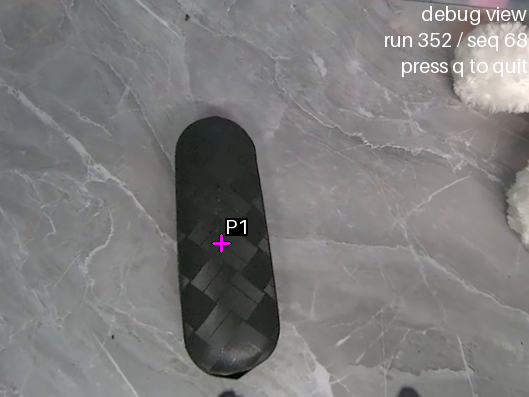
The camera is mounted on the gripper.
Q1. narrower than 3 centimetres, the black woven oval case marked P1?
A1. No

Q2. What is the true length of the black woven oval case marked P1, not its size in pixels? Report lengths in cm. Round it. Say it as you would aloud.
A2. Seventeen centimetres

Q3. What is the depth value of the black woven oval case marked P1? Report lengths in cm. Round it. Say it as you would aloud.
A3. Thirty centimetres

